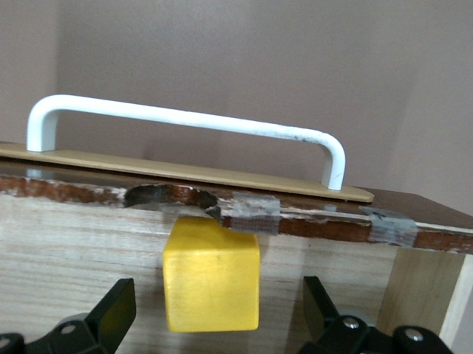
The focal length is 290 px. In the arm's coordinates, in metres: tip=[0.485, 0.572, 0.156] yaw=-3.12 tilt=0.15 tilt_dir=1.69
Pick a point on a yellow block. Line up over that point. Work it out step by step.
Yellow block: at (211, 261)
Where the gripper would land: (219, 282)
Offset right in the image ≈ -0.002 m
Offset up in the image ≈ 0.027 m
Image right, in the arm's axes = (cos(yaw), sin(yaw)) = (cos(-3.12), sin(-3.12)) = (-1.000, -0.022)
Image up, in the arm's axes = (-sin(yaw), cos(yaw)) = (0.022, -1.000)
Move = offset right · image right + offset up · image up = -0.002 · (-1.000, -0.022) + 0.027 · (0.022, -1.000) = (0.003, -0.027) m
Goal = tip + move = (0.485, 0.572) + (0.003, -0.027) = (0.488, 0.545) m
Length of the move = √(0.003² + (-0.027)²) = 0.027 m
Already lined up (within 0.02 m)? 0.027 ≥ 0.02, so no
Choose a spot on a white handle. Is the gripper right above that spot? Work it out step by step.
White handle: at (45, 112)
Where the gripper would land: (219, 282)
Offset right in the image ≈ -0.082 m
Offset up in the image ≈ 0.097 m
Image right, in the arm's axes = (cos(yaw), sin(yaw)) = (cos(-3.12), sin(-3.12)) = (-1.000, -0.022)
Image up, in the arm's axes = (-sin(yaw), cos(yaw)) = (0.022, -1.000)
Move = offset right · image right + offset up · image up = -0.082 · (-1.000, -0.022) + 0.097 · (0.022, -1.000) = (0.084, -0.095) m
Goal = tip + move = (0.485, 0.572) + (0.084, -0.095) = (0.569, 0.477) m
Length of the move = √(0.084² + (-0.095)²) = 0.127 m
Lined up (within 0.02 m)? 0.127 ≥ 0.02, so no
